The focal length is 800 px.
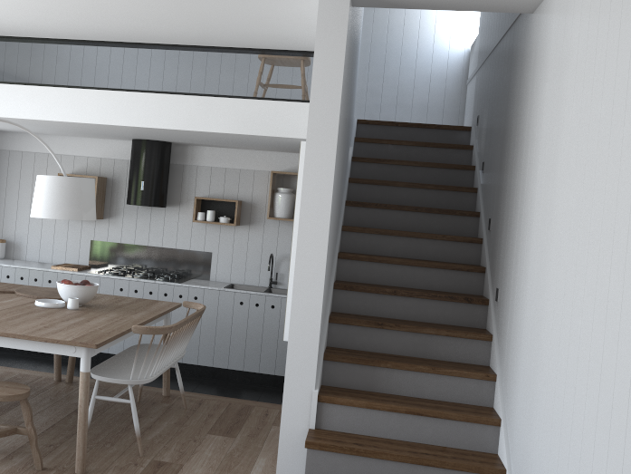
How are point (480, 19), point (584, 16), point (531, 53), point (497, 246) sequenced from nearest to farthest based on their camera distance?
point (584, 16)
point (531, 53)
point (497, 246)
point (480, 19)

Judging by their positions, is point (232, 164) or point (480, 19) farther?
point (232, 164)

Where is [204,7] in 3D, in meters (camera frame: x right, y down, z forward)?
(-0.72, -1.48, 5.07)

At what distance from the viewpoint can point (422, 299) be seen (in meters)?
5.40

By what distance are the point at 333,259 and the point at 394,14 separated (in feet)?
11.8

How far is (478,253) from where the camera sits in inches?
233

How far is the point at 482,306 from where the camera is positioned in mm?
5373

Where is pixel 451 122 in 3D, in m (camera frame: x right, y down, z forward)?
(1.33, -1.14, 8.13)

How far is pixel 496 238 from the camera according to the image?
17.7 feet

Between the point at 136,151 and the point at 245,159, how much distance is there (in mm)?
1143

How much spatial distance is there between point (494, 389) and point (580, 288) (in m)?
1.76

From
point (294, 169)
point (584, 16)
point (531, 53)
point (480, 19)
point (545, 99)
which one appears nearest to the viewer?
point (584, 16)

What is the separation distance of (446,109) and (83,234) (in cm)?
400

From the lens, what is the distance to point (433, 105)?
814 centimetres

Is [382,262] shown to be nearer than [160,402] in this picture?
Yes

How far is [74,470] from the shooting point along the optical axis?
4.52 metres

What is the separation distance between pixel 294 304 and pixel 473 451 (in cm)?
125

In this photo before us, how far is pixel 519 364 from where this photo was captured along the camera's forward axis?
4296 mm

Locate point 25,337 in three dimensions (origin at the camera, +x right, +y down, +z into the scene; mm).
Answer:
(-1650, 579, 4441)

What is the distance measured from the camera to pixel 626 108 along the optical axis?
9.26 ft

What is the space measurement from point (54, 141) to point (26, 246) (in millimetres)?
1196

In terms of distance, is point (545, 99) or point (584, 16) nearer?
point (584, 16)

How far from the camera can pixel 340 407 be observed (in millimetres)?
4627
